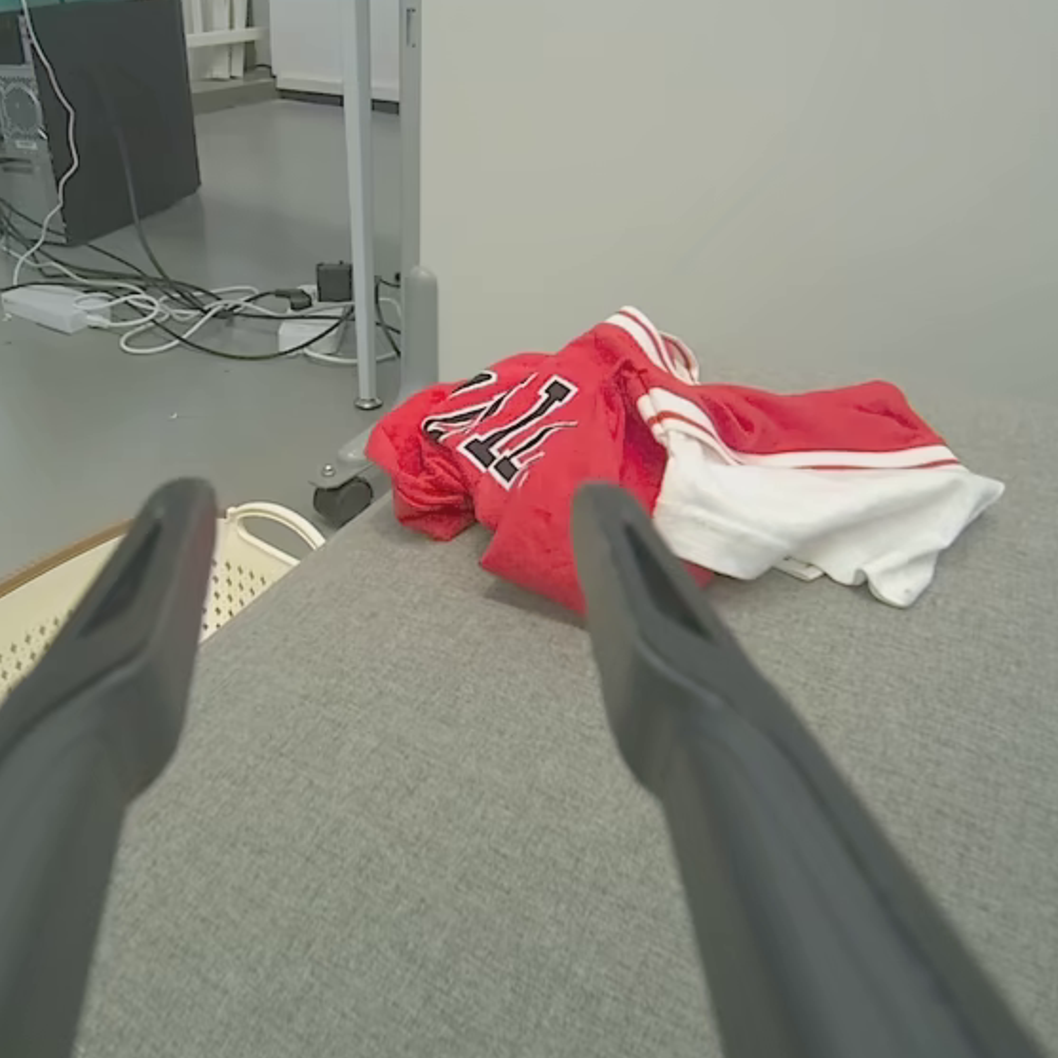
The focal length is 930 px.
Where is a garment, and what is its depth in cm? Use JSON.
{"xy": [806, 485], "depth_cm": 32.3}
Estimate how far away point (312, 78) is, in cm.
348.0
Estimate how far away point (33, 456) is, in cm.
118.3
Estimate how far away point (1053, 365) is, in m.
0.71
